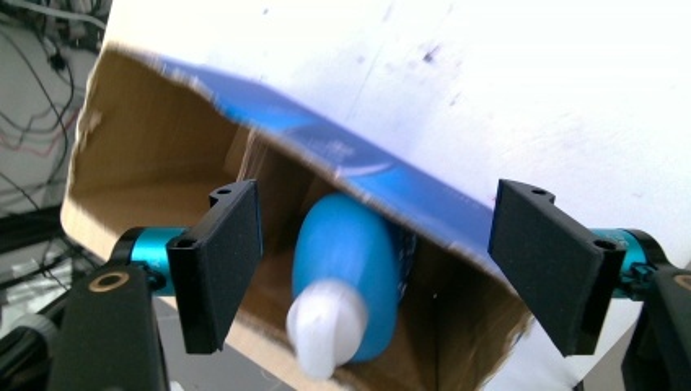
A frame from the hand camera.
> hey, in this photo is the bottle on the left or right side of the box @ (188, 129)?
Right
> The white cap @ (326, 313) stays where it is. Does the box @ (188, 129) need to be moved left or right to reach it?
Right
> Is the white cap @ (326, 313) wider than 6 cm across?
No
> depth relative to the camera, the box @ (188, 129) vs the bottle: farther or closer?
Farther
> Seen from the camera, does the white cap @ (326, 313) appear farther or closer than the box @ (188, 129)?
Closer
> For the white cap @ (326, 313) to reach the bottle, which vertical direction in the image does it need to move?
Up
